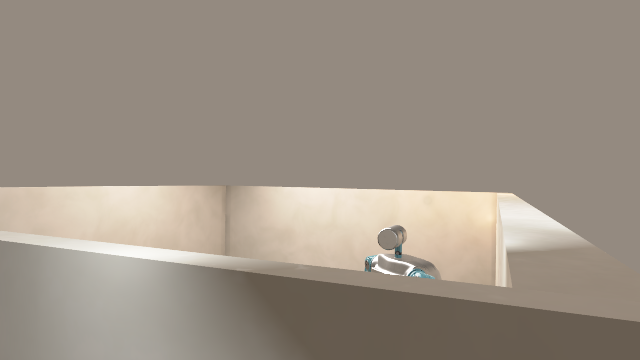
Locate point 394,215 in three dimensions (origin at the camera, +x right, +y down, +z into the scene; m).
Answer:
(0.806, 0.384, 4.351)

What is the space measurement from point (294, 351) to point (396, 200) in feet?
13.254

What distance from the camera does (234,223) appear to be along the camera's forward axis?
518.1 centimetres

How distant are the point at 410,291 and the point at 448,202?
397.5cm

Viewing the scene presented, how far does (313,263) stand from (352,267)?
0.483m

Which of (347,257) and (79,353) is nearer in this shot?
(79,353)

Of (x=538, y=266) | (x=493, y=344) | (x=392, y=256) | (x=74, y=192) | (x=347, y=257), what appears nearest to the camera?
(x=493, y=344)

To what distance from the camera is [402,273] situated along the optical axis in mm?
2034

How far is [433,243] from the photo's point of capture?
4.186 metres

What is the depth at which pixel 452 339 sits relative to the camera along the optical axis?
13.22 inches

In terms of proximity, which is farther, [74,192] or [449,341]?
[74,192]

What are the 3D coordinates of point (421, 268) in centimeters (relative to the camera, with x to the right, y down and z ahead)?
(50.5, 44.0, 200.0)

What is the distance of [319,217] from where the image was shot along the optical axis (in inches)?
185.22

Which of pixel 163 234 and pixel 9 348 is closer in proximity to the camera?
pixel 9 348

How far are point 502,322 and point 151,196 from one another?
4.220 metres

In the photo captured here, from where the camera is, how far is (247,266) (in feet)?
1.452

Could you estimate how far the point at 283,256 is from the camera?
4.892 meters

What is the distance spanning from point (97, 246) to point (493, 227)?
3.974m

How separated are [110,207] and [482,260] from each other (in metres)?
3.582

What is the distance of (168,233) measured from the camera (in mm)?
4328

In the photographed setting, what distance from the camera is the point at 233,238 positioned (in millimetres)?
5186

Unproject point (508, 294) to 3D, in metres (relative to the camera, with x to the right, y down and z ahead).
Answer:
(0.164, 0.099, 0.350)

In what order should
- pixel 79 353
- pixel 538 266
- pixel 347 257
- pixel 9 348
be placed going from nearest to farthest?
pixel 538 266 → pixel 79 353 → pixel 9 348 → pixel 347 257
